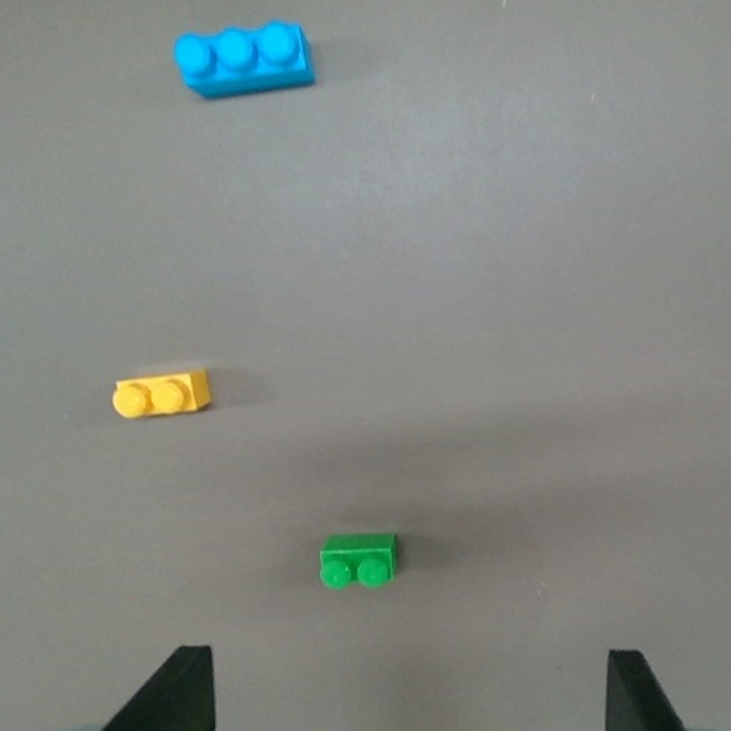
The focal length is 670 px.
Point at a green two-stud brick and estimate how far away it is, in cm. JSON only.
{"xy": [356, 558], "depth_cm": 57.7}
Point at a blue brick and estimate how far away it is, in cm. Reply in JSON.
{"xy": [238, 61], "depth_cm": 49.3}
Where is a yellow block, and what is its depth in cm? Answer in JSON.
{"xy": [184, 391], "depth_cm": 54.7}
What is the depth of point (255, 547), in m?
0.620
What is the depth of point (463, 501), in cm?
61.4
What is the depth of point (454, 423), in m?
0.599
